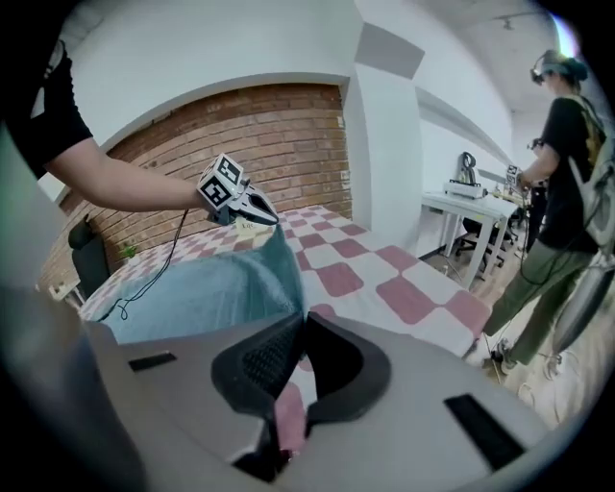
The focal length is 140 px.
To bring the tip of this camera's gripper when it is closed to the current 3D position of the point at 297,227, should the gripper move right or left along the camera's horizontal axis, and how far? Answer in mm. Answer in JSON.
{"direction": "left", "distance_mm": 36}

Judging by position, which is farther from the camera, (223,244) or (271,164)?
(271,164)

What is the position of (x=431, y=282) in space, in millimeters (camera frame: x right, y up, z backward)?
(201, -66, -191)

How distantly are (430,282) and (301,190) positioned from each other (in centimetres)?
72.8

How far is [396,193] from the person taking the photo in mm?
712

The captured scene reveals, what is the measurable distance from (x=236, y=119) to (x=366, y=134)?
0.638 meters

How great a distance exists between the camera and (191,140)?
52.0cm

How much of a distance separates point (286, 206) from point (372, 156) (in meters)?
0.513

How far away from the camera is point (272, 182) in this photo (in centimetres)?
72.3

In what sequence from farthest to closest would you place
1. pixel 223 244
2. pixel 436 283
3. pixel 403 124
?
pixel 403 124 > pixel 223 244 > pixel 436 283

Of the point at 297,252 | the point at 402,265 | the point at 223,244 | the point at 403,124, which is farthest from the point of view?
the point at 403,124

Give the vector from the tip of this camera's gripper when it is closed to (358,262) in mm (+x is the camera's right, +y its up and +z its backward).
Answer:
(106, 12, -172)

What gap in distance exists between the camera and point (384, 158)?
2.033 ft

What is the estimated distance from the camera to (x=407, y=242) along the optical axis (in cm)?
88.1

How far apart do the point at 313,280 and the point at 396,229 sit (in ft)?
2.542

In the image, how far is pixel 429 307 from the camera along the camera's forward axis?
6.16 inches

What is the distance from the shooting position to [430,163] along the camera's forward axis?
880 millimetres

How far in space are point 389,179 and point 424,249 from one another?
1.071 meters

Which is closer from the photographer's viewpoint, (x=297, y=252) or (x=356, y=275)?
(x=356, y=275)

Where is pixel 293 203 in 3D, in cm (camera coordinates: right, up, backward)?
(-8.7, 22.0, -79.6)

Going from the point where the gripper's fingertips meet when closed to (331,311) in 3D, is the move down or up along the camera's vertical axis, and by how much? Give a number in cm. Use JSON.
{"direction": "down", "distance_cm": 4.3}

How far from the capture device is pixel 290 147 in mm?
677

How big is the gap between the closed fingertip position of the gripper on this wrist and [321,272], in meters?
0.167

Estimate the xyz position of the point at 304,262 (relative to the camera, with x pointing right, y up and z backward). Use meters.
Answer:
(-0.011, -0.044, -0.309)

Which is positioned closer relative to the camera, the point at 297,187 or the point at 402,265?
the point at 402,265

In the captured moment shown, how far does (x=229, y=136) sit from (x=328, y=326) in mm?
862

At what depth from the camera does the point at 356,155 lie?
68.9 centimetres
